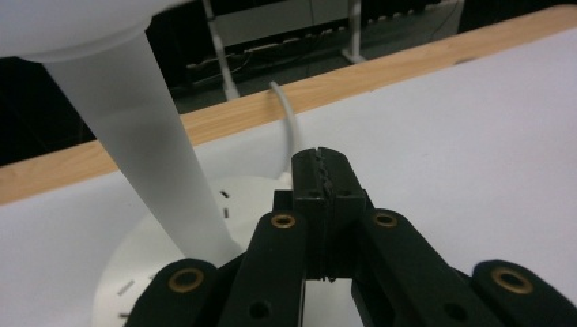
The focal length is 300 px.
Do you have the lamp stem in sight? yes
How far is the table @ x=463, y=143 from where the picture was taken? 221 mm
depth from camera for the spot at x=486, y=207 177 mm
